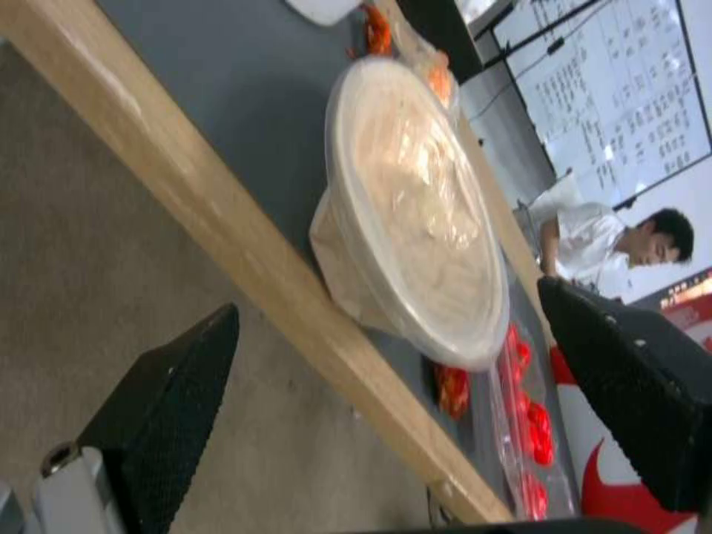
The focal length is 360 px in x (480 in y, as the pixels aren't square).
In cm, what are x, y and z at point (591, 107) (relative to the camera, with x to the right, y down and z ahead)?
(159.2, -82.3, 241.3)

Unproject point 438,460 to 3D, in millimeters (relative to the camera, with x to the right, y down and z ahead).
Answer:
(61, 105, 263)

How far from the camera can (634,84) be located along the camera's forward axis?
2299mm

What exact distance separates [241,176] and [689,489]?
193mm

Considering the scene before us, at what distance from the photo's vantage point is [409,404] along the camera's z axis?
25.7 centimetres

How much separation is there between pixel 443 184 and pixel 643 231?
83.07 inches

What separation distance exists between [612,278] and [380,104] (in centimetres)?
231.5

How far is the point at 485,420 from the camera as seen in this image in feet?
1.132

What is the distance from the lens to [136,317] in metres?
0.785

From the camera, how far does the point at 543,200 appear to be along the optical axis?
2.020m

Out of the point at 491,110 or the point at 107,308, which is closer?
the point at 107,308

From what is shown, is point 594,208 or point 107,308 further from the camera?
point 594,208

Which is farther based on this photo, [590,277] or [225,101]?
[590,277]

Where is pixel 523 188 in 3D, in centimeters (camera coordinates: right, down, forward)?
(141.3, -51.7, 302.8)

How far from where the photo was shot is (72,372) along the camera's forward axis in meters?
0.672

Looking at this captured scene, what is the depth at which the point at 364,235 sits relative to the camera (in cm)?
14.0

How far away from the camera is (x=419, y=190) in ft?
0.893

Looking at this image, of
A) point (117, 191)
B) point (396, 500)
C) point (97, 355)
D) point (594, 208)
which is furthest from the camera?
point (594, 208)

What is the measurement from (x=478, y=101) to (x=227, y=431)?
8.421ft

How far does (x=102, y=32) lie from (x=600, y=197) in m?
3.248

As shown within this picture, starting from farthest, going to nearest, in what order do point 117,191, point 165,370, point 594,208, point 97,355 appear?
point 594,208
point 117,191
point 97,355
point 165,370

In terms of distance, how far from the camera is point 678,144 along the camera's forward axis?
2442mm

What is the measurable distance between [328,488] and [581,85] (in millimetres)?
2459
